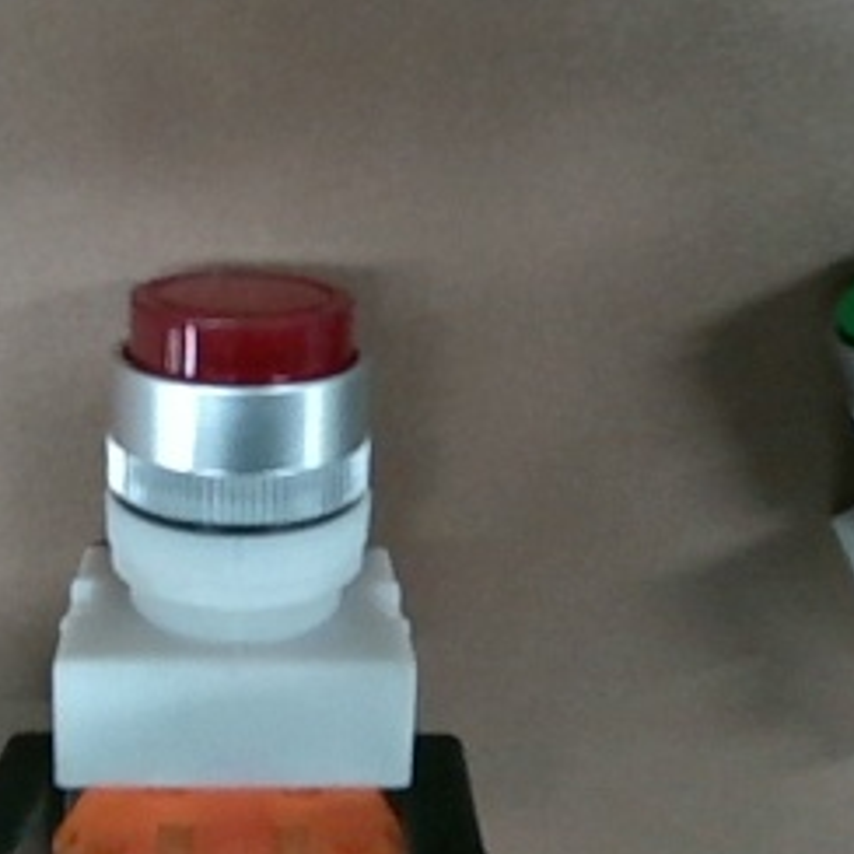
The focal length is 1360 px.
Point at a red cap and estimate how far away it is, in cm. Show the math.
Location: (215, 323)
Edges: (131, 327), (351, 327)
Apparent size = 351 - 131 = 220 px
Physical size ~ 2.3 cm
Depth = focal length * physical size / apparent size = 1360 * 2.3 / 220 = 14.2 cm
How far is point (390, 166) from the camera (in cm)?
15.7
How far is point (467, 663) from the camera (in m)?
0.172
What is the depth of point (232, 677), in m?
0.142
